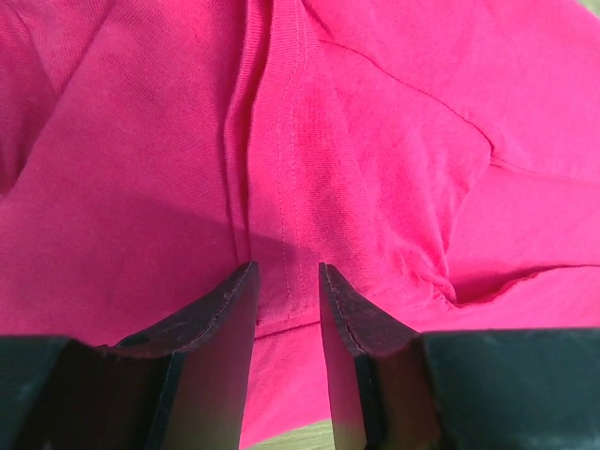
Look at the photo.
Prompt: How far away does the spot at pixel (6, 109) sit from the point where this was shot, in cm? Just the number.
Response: 10.3

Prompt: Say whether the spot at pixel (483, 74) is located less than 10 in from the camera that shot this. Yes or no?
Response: Yes.

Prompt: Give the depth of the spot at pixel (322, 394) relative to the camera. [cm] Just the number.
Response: 19.9

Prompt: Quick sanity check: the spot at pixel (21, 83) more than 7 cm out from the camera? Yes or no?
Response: Yes.

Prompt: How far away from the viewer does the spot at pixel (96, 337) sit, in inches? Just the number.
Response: 5.2

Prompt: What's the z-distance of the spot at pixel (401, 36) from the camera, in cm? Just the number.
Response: 15.7

